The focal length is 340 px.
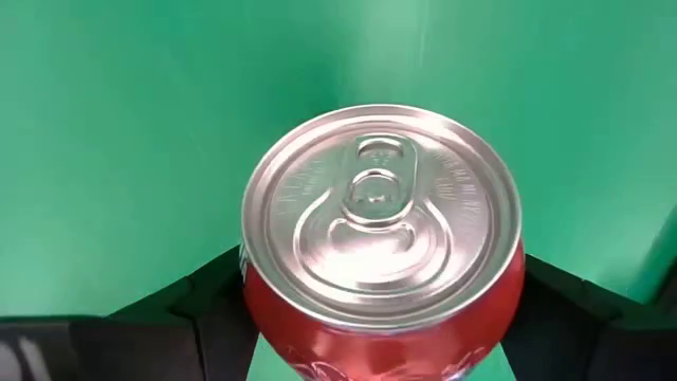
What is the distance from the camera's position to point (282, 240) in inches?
2.96

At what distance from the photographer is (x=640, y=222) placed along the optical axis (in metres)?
0.230

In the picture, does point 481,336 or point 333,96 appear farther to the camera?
point 333,96

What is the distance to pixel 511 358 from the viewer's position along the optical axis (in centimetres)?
8.6

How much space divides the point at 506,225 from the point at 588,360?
1.10 inches

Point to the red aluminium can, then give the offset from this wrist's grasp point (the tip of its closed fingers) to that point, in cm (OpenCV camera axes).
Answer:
(383, 264), offset (-0.2, -0.4, -3.9)

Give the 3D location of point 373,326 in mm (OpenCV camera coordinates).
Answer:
(6, 25, 64)

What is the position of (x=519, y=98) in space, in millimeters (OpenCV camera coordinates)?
(98, -52, 188)

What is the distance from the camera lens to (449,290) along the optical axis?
67mm

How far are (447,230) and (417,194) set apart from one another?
0.010 metres

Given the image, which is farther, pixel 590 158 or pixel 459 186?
pixel 590 158

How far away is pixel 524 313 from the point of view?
79 millimetres

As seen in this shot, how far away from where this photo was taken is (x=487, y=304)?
0.068m

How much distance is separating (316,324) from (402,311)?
1.7 cm

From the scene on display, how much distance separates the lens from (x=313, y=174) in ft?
0.275

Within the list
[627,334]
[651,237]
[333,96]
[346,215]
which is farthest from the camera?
[651,237]

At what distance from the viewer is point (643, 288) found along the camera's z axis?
0.254m
